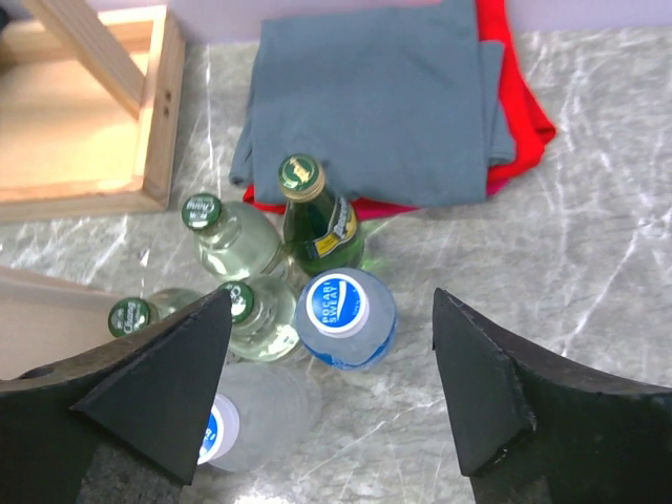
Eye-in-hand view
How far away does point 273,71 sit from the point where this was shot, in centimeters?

Roughly 44.3 cm

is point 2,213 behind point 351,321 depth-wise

Yes

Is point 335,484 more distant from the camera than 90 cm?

No

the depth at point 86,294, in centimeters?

Roughly 27.0 cm

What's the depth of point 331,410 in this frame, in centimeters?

Roughly 38.3 cm

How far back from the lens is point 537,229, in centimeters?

Roughly 41.6 cm

